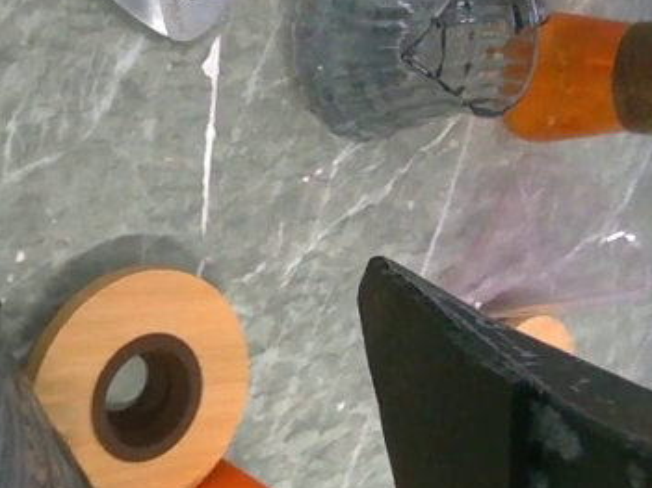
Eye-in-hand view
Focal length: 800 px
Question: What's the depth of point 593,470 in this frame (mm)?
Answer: 78

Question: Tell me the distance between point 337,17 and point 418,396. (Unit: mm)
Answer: 336

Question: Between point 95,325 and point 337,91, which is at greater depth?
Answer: point 337,91

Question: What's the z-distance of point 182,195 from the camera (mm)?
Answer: 396

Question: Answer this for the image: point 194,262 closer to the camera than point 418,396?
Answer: no

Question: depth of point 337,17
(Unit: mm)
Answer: 427

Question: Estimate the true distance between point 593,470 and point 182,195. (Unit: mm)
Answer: 335

